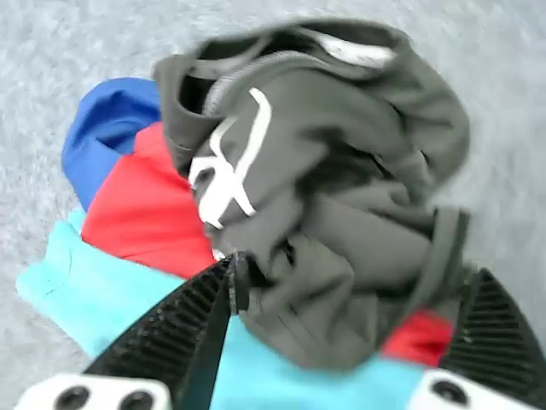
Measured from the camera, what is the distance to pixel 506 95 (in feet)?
0.82

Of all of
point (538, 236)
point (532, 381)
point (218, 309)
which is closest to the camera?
point (532, 381)

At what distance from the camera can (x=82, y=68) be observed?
11.03 inches

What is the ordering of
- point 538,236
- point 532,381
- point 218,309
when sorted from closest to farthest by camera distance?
point 532,381, point 218,309, point 538,236

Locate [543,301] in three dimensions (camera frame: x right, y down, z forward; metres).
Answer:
(0.173, 0.062, 0.239)

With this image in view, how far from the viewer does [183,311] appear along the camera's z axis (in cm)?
9.9

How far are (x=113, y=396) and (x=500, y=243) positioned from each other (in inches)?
9.71

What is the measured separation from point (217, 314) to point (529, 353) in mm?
73

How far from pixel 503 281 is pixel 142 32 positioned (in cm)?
29.4

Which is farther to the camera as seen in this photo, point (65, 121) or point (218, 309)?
point (65, 121)

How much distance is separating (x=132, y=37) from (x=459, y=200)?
0.817ft

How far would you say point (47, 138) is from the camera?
0.28 m

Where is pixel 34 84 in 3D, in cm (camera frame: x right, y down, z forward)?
(-16.6, -8.4, 28.3)

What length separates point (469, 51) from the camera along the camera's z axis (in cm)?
25.3

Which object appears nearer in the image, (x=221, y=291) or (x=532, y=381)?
(x=532, y=381)

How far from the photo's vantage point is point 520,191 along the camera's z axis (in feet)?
0.80

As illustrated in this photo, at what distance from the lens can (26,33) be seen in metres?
0.29

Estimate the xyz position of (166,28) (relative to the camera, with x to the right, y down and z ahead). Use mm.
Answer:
(-69, -122, 278)

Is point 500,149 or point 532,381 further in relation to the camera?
point 500,149

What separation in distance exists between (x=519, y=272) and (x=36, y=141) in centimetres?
33.5

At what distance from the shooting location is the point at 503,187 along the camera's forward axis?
0.805 feet

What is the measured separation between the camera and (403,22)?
25.8 cm

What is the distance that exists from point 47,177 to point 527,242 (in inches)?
12.63
